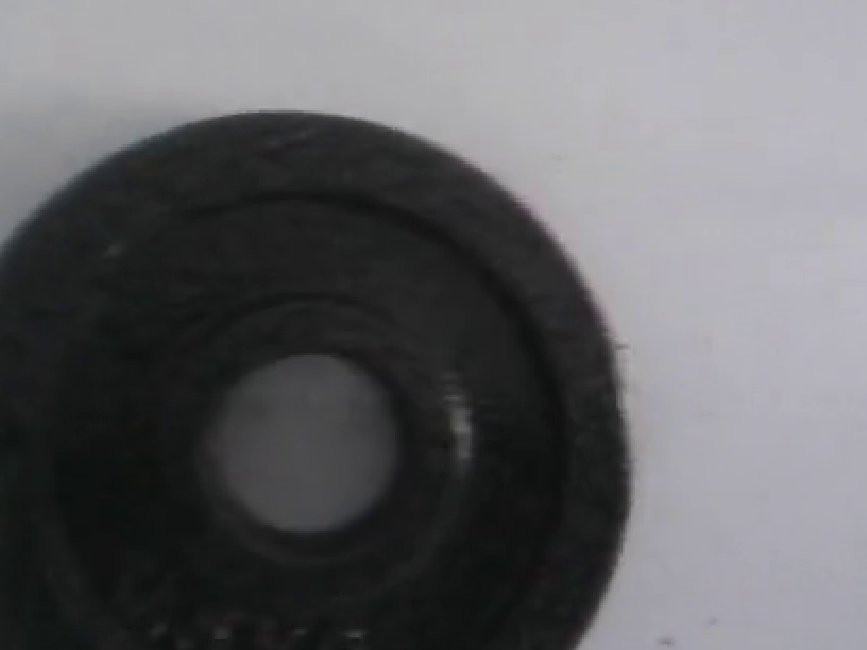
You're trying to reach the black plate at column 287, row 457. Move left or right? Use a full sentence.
For alignment with the black plate at column 287, row 457, the direction of travel is left.
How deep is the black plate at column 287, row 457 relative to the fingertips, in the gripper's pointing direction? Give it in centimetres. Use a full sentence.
Counting only the direction the gripper points, the black plate at column 287, row 457 is ahead of the jaw tips by 2.4 centimetres.
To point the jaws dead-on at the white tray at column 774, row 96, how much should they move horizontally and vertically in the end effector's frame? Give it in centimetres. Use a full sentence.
In the gripper's frame, pointing the fingers straight at the white tray at column 774, row 96 calls for a shift of 4.6 centimetres right and 3.4 centimetres up.
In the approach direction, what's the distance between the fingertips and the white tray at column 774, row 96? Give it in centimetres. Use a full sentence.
Counting only the direction the gripper points, the white tray at column 774, row 96 is ahead of the jaw tips by 6.4 centimetres.
